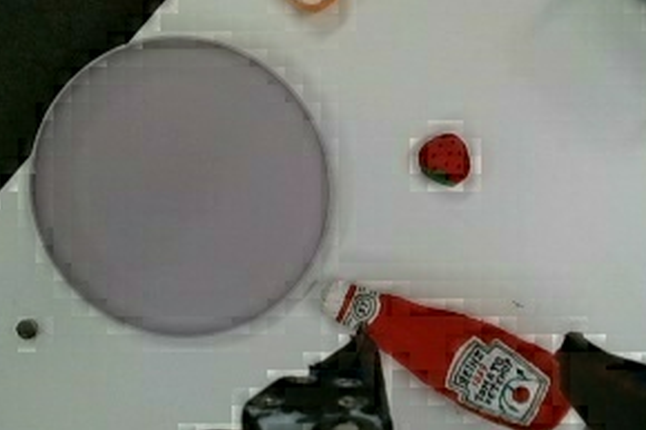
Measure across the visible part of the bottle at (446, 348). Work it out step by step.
Real size ≈ 6.3 cm
Edges: (430, 384), (463, 314)
Apparent size = √((463 − 430)² + (384 − 314)²) = 77 px
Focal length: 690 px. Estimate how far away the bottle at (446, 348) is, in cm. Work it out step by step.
Depth = focal length × real size ÷ apparent size = 690 × 6.3 ÷ 77 = 56.5 cm
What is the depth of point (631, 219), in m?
0.593
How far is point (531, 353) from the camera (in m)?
0.547
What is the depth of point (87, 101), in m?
0.546
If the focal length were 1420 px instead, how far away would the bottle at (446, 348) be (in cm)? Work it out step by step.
Depth = focal length × real size ÷ apparent size = 1420 × 6.3 ÷ 77 = 116.2 cm
